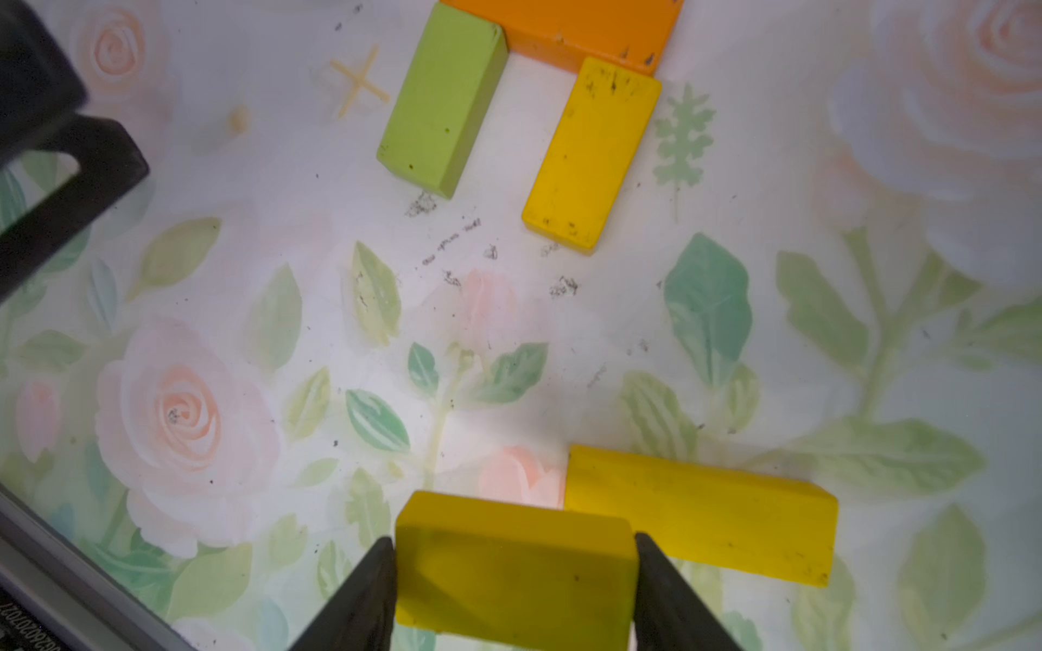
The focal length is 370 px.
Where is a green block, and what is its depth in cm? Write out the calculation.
Pixel: (461, 50)
Endpoints: (403, 84), (484, 116)
Span in the image = √((484 - 403)² + (116 - 84)²) = 87 px
True span ≈ 3.2 cm
Depth = focal length × true span / span in the image = 370 × 3.2 / 87 = 13.6 cm
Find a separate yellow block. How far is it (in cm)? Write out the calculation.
Pixel: (613, 100)
Endpoints: (553, 139), (628, 169)
Span in the image = √((628 - 553)² + (169 - 139)²) = 81 px
True span ≈ 2.9 cm
Depth = focal length × true span / span in the image = 370 × 2.9 / 81 = 13.2 cm
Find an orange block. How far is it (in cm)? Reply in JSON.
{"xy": [559, 32], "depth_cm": 13.1}
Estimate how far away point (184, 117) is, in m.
0.174
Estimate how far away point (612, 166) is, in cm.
13.0
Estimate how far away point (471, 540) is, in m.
0.086
